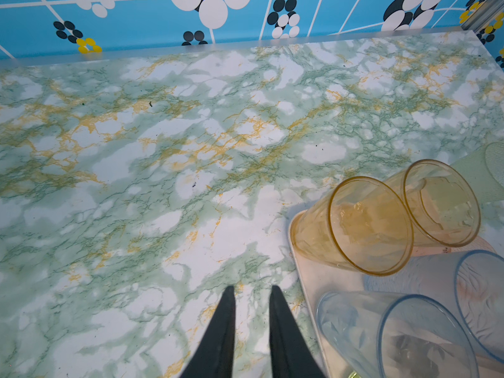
Prompt: Of the pale green tumbler located at <495, 169> and the tall amber tumbler located at <430, 176>, which one is farther from the gripper's fingertips?
Response: The pale green tumbler

Prompt: which way from the gripper is the frosted tumbler located at <472, 281> in the image, left or right?
Response: Right

Prompt: Which vertical direction in the frame gets the tall amber tumbler located at <430, 176> over to the frosted tumbler located at <472, 281>?
Response: Down

